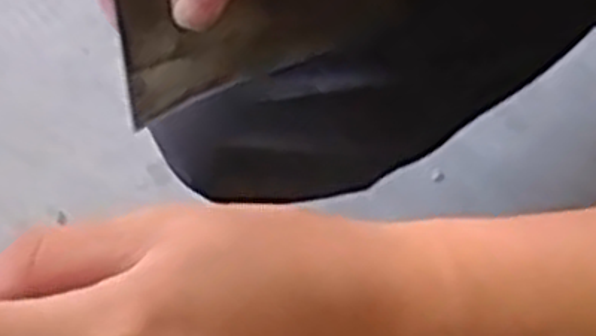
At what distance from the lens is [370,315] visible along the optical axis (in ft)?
0.850

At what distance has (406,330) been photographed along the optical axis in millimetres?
259

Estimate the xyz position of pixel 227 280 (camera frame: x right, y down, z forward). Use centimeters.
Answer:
(-1.7, 2.7, 25.5)

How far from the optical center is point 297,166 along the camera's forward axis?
53.1 cm

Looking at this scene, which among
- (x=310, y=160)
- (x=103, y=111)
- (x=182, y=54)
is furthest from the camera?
(x=103, y=111)

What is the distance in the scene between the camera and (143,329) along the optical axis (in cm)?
24.0

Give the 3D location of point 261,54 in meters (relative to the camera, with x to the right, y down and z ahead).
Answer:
(-0.015, -0.047, 0.441)

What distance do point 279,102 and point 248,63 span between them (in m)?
0.074

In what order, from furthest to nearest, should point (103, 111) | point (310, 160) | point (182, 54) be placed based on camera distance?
1. point (103, 111)
2. point (310, 160)
3. point (182, 54)

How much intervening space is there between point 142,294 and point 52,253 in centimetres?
4.0

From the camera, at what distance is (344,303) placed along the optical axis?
25.9 centimetres

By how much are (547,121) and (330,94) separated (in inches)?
11.27

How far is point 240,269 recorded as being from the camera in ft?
0.843

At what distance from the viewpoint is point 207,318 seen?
9.77 inches

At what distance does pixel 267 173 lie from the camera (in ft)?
1.749

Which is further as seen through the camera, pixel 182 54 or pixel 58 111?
pixel 58 111

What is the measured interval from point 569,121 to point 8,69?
40.9 centimetres

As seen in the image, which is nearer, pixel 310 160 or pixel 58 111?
pixel 310 160

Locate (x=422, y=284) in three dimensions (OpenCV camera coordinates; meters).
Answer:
(0.031, 0.029, 0.265)

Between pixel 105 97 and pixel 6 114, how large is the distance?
71 mm

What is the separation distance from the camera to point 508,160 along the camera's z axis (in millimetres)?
738
